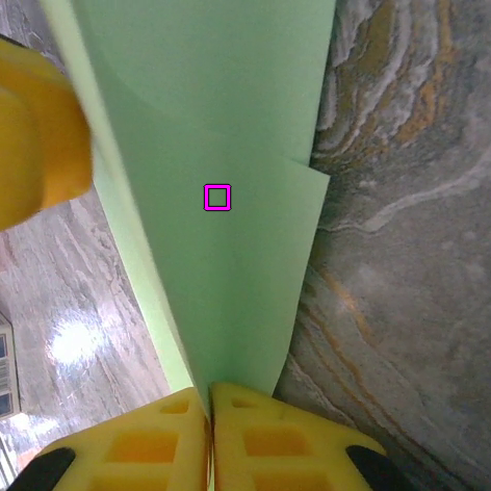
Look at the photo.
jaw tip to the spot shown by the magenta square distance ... 49mm
